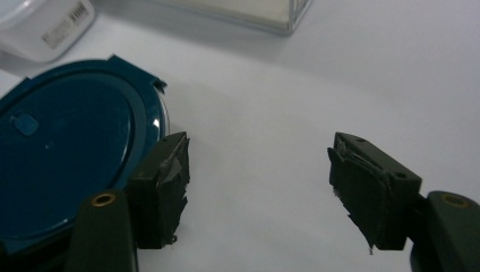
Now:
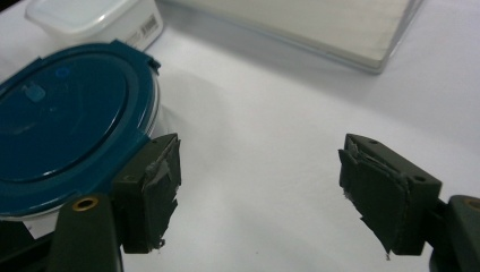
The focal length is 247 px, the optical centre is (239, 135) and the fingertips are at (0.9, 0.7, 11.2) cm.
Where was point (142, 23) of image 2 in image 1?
[69, 10]
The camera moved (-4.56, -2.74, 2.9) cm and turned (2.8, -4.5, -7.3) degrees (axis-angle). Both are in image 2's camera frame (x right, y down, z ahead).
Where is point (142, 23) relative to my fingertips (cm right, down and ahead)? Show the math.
In image 1: (69, 10)
Lens distortion: small
Without the rotation = (69, 10) rotated by (-2.8, 4.5, 7.3) degrees = (115, 12)
Parallax in x = 115 - 142 = -27 px
Pixels from centre = 115 - 239 = -124 px
Depth = (focal length · move right - pixels from centre · move ahead) / parallax = (247 · (-4.56) - (-124) · 2.9) / (-27) = (-1126.32 - (-359.6)) / (-27) = -766.72 / (-27) = 28.4 cm
Right of the camera ≈ -11.4 cm
Down from the camera ≈ -13.1 cm
From the fingertips = (right, down, depth) - fingertips = (-11.4, -13.1, 28.4) - (0.9, 0.7, 11.2) = (-12.3, -13.8, 17.2) cm
If I closed now, would that point be between the fingertips? no
